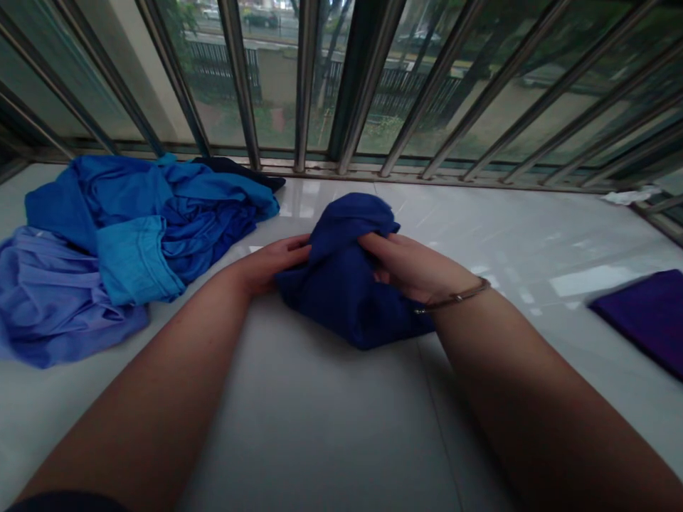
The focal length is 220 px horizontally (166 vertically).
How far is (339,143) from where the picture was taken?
1.624ft

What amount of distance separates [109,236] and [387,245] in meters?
0.329

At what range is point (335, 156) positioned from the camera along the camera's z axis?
20.45 inches

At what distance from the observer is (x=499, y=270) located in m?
0.984

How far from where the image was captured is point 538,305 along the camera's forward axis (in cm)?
89.9

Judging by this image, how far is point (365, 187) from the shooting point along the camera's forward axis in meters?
0.540

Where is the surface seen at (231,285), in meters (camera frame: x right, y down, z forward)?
(-0.128, 0.046, 0.243)

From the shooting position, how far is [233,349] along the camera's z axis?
0.249 meters

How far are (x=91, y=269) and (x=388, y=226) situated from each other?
40.0 cm

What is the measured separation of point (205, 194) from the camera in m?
0.300

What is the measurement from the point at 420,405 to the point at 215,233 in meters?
0.401

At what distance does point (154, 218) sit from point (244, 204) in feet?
0.439

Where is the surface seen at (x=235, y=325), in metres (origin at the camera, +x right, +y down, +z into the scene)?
(-0.126, 0.109, 0.251)

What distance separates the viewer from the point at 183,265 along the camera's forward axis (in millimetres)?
273

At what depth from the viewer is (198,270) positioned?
296 millimetres

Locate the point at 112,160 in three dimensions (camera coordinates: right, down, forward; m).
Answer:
(-0.354, -0.198, 0.283)

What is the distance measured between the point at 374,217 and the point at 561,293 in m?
0.982

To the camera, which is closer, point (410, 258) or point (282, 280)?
point (410, 258)

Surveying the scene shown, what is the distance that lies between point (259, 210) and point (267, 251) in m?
0.139
